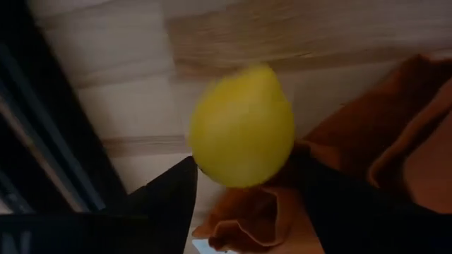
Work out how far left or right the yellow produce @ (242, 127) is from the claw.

left: 0.4 cm

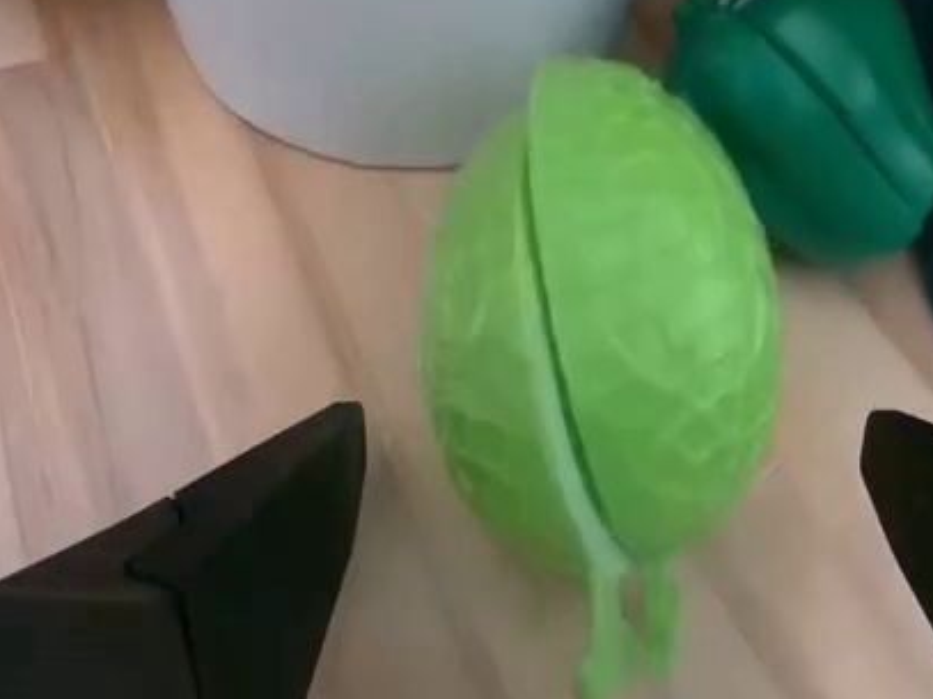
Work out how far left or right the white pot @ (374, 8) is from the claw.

left: 3.6 cm

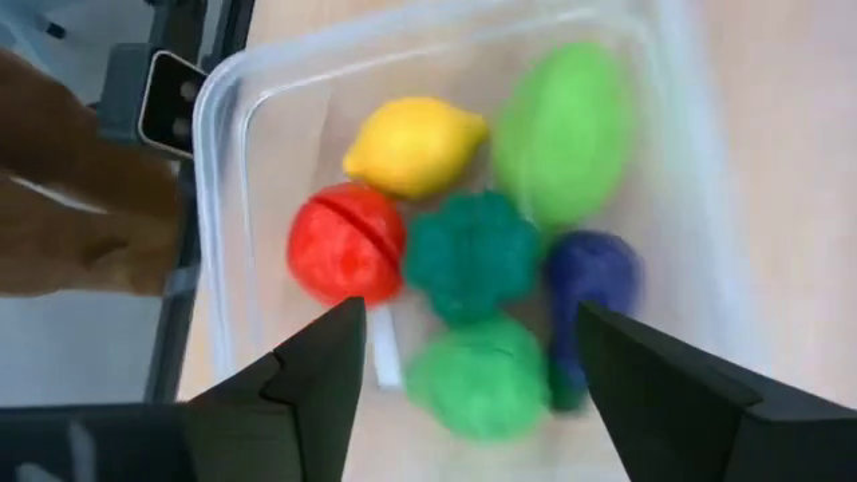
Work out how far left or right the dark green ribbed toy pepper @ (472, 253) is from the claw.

right: 0.6 cm

